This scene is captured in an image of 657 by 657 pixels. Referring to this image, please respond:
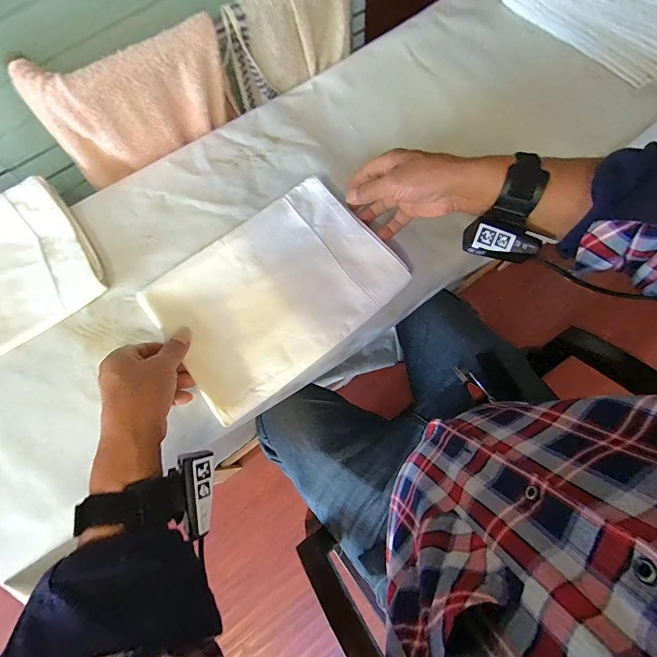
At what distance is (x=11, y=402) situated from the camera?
41.9 cm

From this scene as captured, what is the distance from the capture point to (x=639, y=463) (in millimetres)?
233

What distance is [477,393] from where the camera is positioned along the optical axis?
21.90 inches

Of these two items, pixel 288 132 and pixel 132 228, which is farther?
pixel 288 132

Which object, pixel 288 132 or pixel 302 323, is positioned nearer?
pixel 302 323

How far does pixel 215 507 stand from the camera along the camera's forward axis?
39.24 inches

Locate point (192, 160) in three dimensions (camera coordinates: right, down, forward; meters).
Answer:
(-0.205, -0.254, 0.534)

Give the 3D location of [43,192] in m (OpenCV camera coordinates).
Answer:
(-0.387, -0.185, 0.481)

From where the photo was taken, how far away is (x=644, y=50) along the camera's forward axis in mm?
520

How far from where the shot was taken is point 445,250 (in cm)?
49.6

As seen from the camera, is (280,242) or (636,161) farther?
(280,242)

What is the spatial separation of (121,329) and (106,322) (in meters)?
0.021

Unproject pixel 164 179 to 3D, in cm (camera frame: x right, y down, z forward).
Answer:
(-24.1, -21.9, 52.3)

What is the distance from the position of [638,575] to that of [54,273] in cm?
61.8

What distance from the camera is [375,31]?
1298 mm

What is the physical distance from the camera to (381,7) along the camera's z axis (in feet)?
3.972

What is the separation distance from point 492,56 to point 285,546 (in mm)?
1222

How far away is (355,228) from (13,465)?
487 millimetres

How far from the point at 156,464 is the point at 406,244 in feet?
1.250

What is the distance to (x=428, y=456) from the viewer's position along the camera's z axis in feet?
1.315

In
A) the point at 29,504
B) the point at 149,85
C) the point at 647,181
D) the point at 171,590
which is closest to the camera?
the point at 171,590

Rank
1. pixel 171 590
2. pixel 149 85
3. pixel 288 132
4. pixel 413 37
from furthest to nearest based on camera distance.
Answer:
pixel 413 37
pixel 288 132
pixel 149 85
pixel 171 590

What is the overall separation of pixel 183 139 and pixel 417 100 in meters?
0.380
